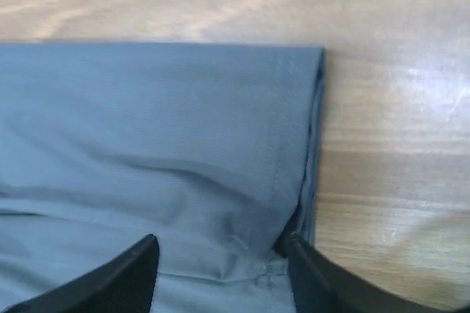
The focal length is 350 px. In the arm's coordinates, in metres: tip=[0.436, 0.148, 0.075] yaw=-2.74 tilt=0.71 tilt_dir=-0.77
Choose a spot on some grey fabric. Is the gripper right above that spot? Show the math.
Grey fabric: at (87, 148)
Spot straight below the gripper: (257, 208)
Offset right in the picture: about -0.115 m
Offset up in the picture: about 0.033 m
Picture right, in the arm's axes = (cos(yaw), sin(yaw)) = (cos(-2.74), sin(-2.74)) = (-0.920, -0.391)
Picture up, in the arm's axes = (-sin(yaw), cos(yaw)) = (0.391, -0.920)
Move = offset right * picture right + offset up * picture up = -0.115 * (-0.920, -0.391) + 0.033 * (0.391, -0.920) = (0.119, 0.015) m
New position = tip + move = (0.436, 0.148) + (0.119, 0.015) = (0.555, 0.163) m
Length of the move = sqrt(0.119^2 + 0.015^2) = 0.120 m
Lined up (within 0.02 m)? 0.120 >= 0.02, so no
